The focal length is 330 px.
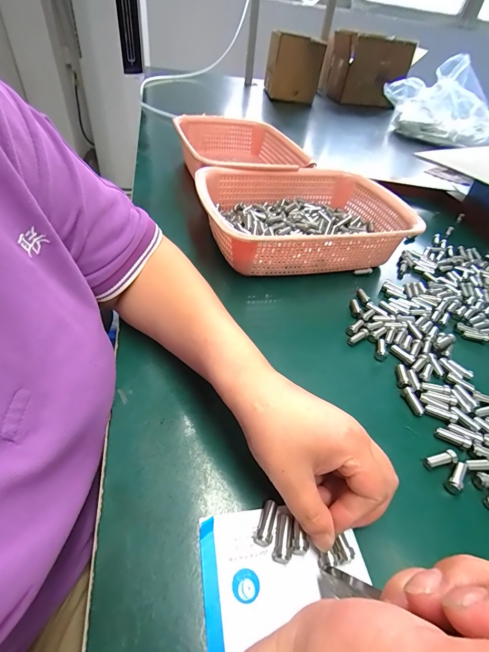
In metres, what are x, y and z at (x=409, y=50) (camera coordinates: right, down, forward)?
(0.689, -1.150, 1.363)

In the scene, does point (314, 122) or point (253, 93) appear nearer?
point (314, 122)

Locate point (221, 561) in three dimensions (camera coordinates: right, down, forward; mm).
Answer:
(-14, 149, 206)

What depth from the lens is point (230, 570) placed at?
0.203 meters

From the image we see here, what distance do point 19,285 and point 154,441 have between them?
0.145 meters

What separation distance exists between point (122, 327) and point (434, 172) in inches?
35.51

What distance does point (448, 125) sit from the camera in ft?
3.711

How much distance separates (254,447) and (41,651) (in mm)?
275

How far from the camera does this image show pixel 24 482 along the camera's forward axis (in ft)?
0.606

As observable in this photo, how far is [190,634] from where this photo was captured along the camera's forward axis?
17.9 cm

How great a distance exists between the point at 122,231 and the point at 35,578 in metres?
0.240

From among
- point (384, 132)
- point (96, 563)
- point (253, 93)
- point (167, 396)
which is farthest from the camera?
point (253, 93)

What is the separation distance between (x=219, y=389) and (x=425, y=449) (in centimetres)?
18.9

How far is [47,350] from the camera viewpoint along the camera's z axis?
211 millimetres

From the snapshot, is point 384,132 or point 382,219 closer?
point 382,219

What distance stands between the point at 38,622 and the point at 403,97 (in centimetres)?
160.9

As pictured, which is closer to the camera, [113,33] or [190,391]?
[190,391]

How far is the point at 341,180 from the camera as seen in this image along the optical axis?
0.582 meters

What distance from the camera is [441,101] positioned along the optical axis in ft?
3.614

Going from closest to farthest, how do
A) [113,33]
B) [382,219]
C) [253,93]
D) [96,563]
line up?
1. [96,563]
2. [382,219]
3. [253,93]
4. [113,33]

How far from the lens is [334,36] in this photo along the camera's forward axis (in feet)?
5.273

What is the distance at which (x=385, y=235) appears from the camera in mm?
405

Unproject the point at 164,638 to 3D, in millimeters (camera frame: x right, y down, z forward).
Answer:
(-44, 171, 177)
